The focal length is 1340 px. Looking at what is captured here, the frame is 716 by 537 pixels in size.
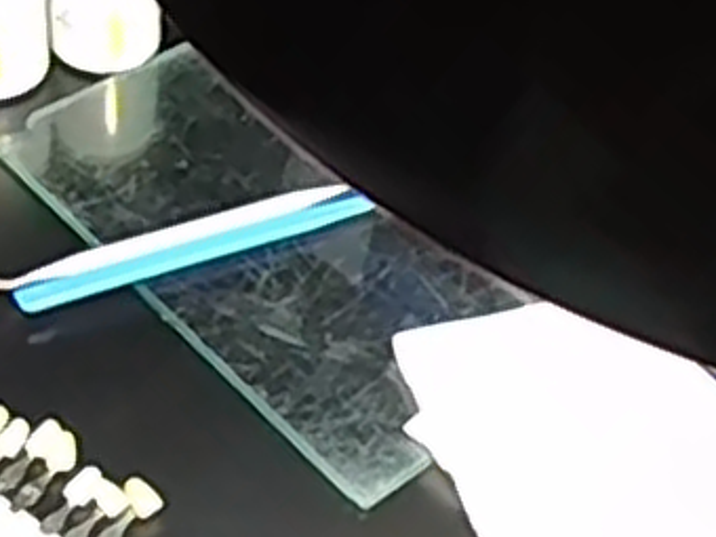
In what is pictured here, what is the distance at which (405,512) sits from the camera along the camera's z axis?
400 mm

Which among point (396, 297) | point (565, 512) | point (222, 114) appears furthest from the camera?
point (222, 114)

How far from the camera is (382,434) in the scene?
1.359ft

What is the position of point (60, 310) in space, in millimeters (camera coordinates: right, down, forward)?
(-97, 14, 434)

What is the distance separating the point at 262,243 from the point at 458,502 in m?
0.115

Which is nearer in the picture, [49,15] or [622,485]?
[622,485]

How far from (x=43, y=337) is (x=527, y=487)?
0.527 ft

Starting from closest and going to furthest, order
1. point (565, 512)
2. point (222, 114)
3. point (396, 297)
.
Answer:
point (565, 512) < point (396, 297) < point (222, 114)

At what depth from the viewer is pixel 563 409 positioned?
0.427m

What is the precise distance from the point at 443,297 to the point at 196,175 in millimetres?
102

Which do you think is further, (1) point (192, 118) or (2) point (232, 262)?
(1) point (192, 118)

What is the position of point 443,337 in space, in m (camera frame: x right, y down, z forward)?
(0.027, 0.022, 0.435)

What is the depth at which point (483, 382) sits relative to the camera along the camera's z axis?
42.8 centimetres

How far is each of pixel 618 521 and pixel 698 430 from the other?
4.1cm

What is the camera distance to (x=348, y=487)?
0.402 m

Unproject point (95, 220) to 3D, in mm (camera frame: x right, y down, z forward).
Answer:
(-91, -17, 461)

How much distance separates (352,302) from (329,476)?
0.072 meters

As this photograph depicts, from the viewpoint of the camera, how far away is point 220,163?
48.9 centimetres

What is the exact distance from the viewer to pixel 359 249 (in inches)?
18.44

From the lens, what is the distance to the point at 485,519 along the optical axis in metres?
0.402

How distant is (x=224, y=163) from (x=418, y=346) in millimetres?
109

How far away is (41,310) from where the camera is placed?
1.416 ft

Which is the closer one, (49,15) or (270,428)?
(270,428)
